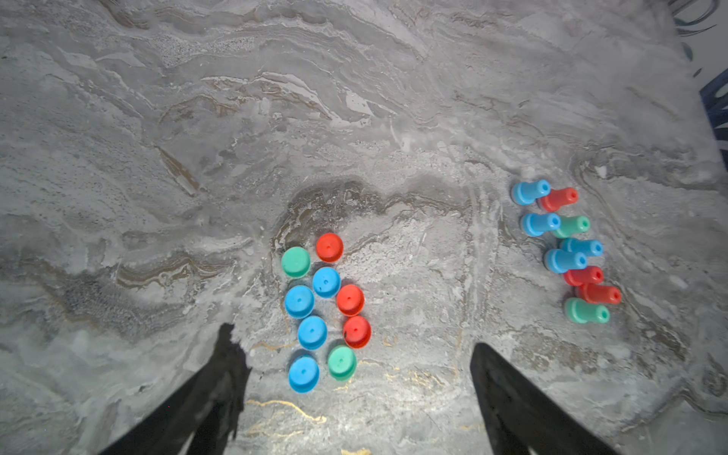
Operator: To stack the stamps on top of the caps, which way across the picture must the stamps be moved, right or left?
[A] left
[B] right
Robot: A
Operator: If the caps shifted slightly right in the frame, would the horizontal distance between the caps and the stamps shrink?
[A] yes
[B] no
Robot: A
